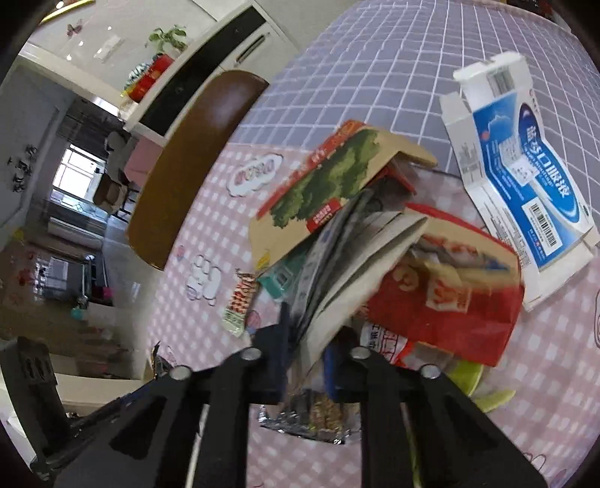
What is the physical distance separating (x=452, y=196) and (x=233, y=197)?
26.3cm

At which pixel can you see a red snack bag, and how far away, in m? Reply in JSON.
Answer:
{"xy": [450, 300], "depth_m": 0.107}

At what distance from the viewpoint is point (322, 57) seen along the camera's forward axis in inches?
12.19

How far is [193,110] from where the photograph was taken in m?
0.363

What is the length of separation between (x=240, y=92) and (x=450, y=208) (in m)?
0.446

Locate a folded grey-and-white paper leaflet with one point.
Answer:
(349,259)

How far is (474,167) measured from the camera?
0.142 m

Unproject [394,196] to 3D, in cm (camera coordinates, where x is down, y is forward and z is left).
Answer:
(-4.8, 18.9, -8.1)

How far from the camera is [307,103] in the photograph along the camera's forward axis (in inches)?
11.20

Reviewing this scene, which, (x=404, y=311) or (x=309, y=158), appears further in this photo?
(x=309, y=158)

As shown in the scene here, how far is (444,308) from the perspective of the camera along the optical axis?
11.0cm

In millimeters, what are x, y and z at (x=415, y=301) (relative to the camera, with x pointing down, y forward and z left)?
(29, 122, -66)

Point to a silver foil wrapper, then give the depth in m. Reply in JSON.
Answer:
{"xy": [311, 417], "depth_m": 0.160}

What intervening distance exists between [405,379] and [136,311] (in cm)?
273.8

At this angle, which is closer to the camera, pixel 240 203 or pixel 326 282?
pixel 326 282

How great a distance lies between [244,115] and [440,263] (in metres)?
0.450

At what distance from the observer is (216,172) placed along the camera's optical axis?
1.126 feet

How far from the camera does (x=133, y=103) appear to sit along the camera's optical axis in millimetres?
661

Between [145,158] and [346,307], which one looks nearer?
[346,307]

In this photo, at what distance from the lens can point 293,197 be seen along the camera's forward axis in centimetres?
19.7

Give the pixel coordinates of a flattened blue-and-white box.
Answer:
[525, 180]

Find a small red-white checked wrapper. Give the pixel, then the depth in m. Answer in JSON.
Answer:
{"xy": [240, 300], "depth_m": 0.239}
